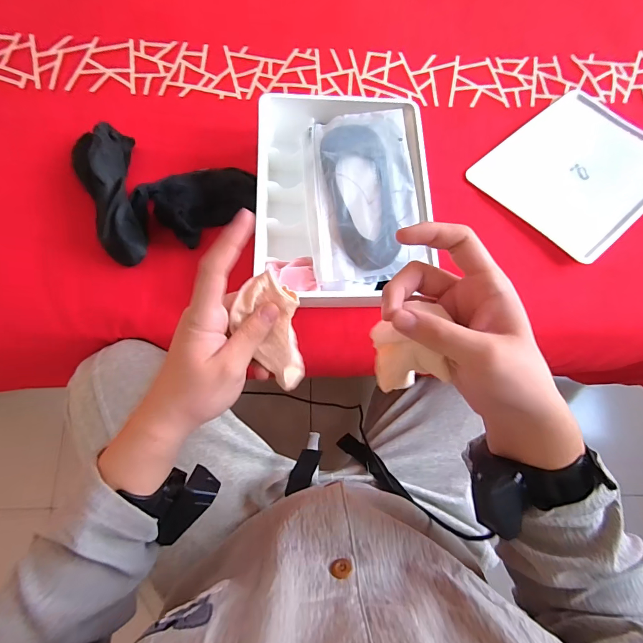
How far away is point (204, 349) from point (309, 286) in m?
0.182

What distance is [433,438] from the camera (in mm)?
580

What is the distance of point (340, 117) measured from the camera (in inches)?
19.09

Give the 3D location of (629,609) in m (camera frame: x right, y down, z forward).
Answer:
(0.241, 0.225, 0.284)

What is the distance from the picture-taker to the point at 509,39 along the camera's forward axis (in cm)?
64.8

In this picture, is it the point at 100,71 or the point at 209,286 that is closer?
the point at 209,286

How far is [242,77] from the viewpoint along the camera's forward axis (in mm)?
594

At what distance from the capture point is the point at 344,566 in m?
0.281

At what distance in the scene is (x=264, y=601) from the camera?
232 millimetres

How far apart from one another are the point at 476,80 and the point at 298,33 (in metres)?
0.318

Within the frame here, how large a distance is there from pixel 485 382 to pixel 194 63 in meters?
0.671

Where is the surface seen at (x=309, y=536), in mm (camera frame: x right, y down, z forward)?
(-10, 182, 306)

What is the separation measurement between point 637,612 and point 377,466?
29.1cm

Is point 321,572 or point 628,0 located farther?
point 628,0

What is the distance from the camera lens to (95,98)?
567mm

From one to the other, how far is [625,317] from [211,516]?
2.012 feet

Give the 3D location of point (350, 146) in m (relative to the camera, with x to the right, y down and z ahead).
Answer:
(0.037, -0.223, 0.463)

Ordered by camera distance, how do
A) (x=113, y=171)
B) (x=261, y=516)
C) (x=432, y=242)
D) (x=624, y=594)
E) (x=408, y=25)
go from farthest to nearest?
(x=408, y=25) > (x=113, y=171) > (x=261, y=516) > (x=624, y=594) > (x=432, y=242)

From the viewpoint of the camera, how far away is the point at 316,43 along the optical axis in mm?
620

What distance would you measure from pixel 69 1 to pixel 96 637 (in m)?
0.909

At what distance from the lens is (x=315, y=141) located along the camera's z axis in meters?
0.477

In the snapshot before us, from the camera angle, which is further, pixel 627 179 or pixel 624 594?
pixel 627 179

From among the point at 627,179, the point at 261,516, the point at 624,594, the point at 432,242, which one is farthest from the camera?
the point at 627,179
